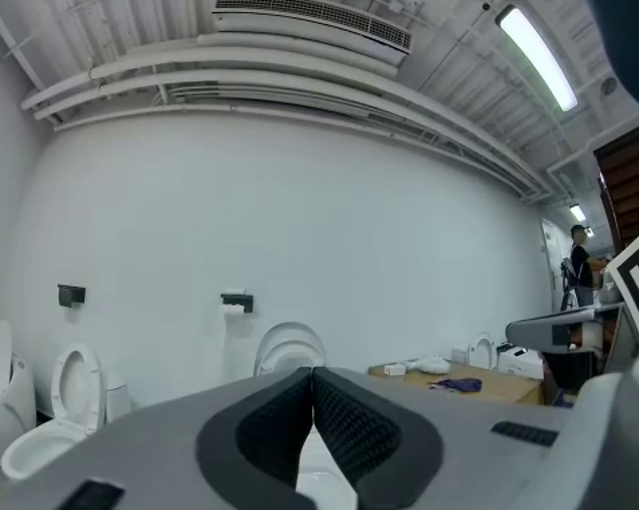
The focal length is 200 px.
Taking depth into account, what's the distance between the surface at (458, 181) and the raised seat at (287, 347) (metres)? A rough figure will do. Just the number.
2.3
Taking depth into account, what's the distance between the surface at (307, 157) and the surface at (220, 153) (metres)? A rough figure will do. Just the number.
0.6
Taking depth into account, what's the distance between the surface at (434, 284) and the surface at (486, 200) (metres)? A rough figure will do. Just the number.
1.5
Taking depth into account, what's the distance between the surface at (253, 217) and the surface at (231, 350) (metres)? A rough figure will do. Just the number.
0.8
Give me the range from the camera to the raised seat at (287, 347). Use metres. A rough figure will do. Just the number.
0.8
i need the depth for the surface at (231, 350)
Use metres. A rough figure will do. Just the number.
1.0
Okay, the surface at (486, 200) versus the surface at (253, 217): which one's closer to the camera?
surface at (253, 217)
